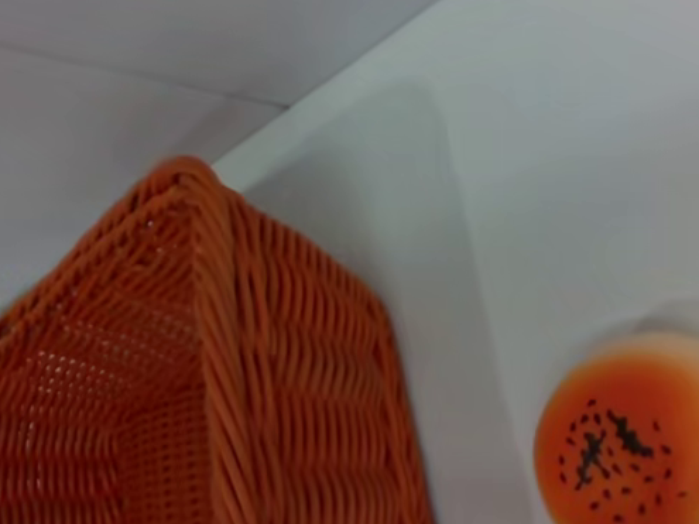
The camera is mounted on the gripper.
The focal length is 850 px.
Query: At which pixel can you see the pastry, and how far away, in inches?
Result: (662, 462), 8.2 in
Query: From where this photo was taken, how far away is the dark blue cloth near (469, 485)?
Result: I can't tell, because I don't see any dark blue cloth.
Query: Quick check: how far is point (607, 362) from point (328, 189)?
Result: 6.5 in
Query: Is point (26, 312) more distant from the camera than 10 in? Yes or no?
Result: Yes
